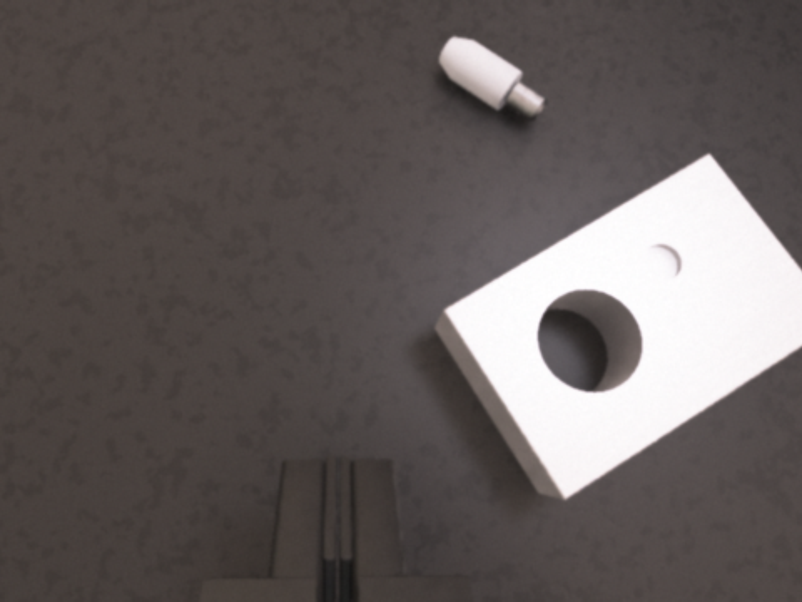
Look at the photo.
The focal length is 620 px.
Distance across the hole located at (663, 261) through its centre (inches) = 0.5
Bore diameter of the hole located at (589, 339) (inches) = 1.3
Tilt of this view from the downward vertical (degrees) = 14
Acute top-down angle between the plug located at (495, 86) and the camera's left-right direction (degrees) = 37
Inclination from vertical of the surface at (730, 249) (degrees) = 90
